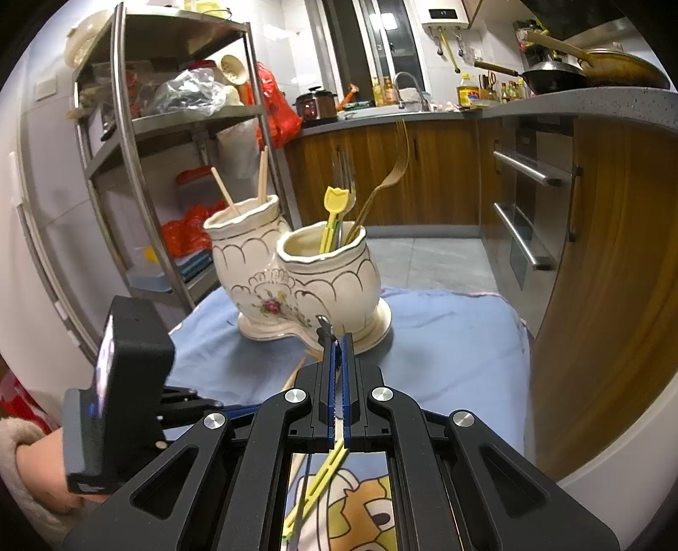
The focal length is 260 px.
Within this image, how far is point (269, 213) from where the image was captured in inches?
8.99

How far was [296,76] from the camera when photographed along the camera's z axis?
156.1 centimetres

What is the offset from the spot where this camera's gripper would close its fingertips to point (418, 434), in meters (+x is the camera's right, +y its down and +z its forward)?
(0.021, 0.007, -0.068)

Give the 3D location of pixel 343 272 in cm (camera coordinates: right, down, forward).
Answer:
(0.2, -0.6, 20.5)

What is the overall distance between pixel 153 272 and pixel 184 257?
10.0 centimetres

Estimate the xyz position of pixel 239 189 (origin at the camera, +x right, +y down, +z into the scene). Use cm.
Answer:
(-49.6, -44.7, 116.9)

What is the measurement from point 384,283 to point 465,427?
1.22 metres

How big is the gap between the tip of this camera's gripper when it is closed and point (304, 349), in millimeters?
155

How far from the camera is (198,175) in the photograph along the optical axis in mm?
806

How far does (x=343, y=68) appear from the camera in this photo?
164.0cm

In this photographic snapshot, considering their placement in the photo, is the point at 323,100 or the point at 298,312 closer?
the point at 298,312

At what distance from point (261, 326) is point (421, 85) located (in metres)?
2.14

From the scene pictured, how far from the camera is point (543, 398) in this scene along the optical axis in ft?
1.38

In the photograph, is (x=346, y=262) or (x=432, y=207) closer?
(x=346, y=262)

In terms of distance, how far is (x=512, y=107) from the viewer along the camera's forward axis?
50.2 centimetres

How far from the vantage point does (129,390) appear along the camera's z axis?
76mm

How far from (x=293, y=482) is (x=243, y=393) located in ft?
0.36

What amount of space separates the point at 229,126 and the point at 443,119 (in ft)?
3.57

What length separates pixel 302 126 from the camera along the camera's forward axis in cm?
147.8

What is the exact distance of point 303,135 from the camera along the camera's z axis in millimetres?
1429

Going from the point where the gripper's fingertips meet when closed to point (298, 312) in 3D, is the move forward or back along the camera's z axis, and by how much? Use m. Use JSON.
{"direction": "forward", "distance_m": 0.098}

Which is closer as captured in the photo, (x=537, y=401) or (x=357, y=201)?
(x=537, y=401)

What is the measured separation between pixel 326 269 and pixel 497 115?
0.93 m

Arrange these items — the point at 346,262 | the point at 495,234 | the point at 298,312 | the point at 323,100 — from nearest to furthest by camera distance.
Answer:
the point at 346,262, the point at 298,312, the point at 495,234, the point at 323,100

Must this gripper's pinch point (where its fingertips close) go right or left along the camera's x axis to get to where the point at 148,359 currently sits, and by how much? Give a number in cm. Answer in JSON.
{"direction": "left", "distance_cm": 7.9}

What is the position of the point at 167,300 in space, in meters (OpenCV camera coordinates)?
(-0.449, 0.053, 0.570)

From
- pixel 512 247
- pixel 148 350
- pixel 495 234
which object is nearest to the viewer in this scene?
pixel 148 350
